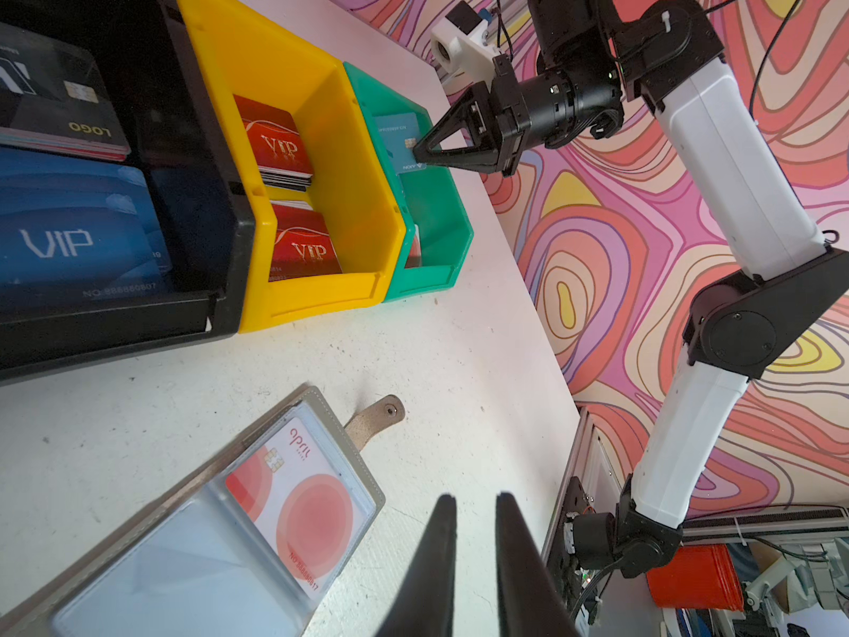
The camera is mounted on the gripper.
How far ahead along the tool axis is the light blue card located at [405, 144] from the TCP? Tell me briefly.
Roughly 32.8 centimeters.

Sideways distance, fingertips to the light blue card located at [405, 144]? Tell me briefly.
Roughly 6.6 centimeters left.

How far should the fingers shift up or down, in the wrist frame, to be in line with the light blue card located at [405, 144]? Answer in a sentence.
I'd say 6.9 centimeters up.

